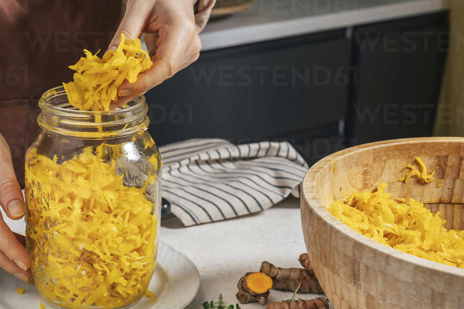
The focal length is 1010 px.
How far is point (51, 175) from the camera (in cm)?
79.2
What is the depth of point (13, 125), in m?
1.177
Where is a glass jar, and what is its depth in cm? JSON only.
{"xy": [91, 205], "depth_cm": 78.4}
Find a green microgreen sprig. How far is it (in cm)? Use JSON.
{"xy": [223, 308], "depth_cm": 81.5}
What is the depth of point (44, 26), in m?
1.153
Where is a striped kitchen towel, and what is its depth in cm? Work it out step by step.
Location: (228, 177)
Edges: (161, 184), (307, 168)
Size in pixels = √((307 - 161)² + (184 - 168)²) = 147 px
True size ≈ 15.0 cm
Distance from the camera = focal length · true size / size in pixels = 1010 · 15.0 / 147 = 103.1 cm
